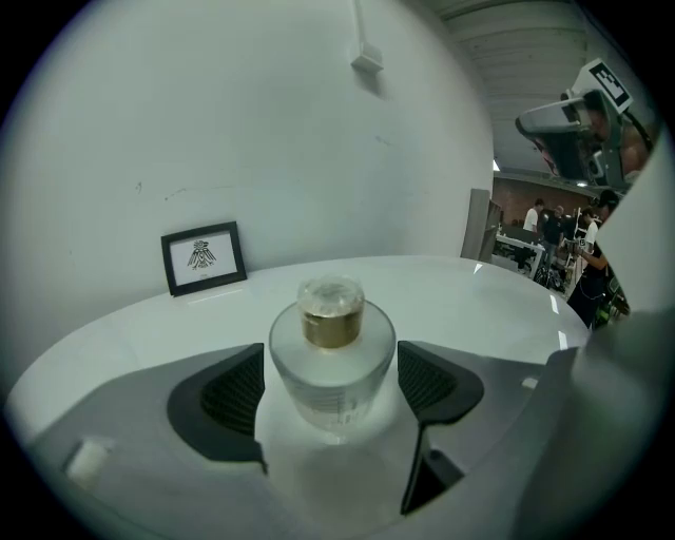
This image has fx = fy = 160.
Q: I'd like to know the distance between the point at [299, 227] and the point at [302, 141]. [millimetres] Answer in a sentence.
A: distance from the point at [299, 227] to the point at [302, 141] is roughly 194 millimetres
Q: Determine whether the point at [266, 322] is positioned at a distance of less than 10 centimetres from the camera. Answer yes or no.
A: No
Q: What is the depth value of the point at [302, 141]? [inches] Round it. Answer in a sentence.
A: In this image, the depth of the point at [302, 141] is roughly 11 inches.
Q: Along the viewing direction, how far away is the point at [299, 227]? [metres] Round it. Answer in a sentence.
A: Seen from the camera, the point at [299, 227] lies at a depth of 0.36 metres.
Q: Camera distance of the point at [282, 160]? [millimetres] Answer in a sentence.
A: The estimated depth of the point at [282, 160] from the camera is 287 millimetres.
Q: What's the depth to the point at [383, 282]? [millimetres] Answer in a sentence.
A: The point at [383, 282] sits 287 millimetres from the camera.
